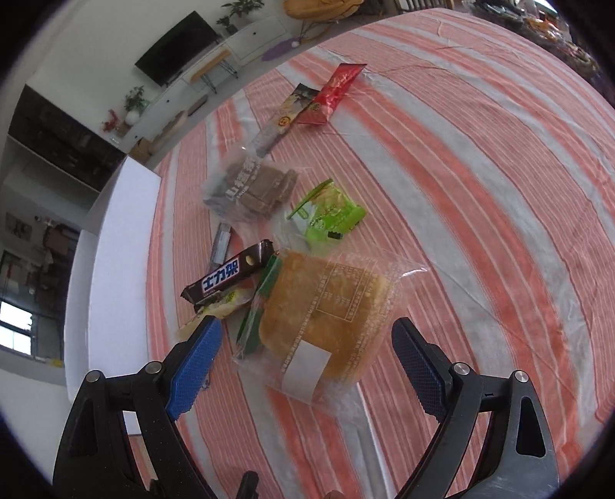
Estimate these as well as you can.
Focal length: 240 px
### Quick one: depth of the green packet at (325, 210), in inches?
8

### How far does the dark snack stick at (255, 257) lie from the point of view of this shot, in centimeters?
20

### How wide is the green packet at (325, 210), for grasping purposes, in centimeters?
5

